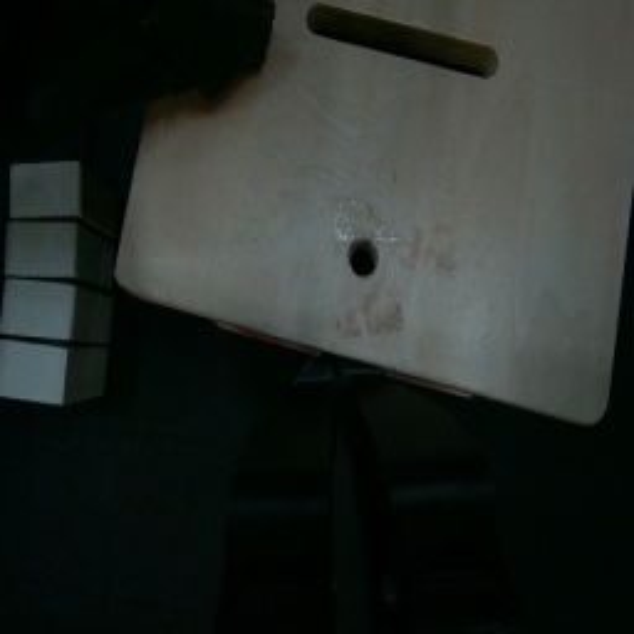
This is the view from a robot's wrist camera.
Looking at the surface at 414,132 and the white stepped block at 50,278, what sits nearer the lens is the surface at 414,132.
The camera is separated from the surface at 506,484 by 21.5 cm.
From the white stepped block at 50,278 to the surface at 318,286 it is 16.1 cm.
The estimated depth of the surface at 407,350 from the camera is 11.4 cm.
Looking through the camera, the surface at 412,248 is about 11.6 cm away.
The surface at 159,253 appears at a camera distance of 11.9 cm.
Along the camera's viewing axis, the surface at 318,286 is 11.6 cm out.
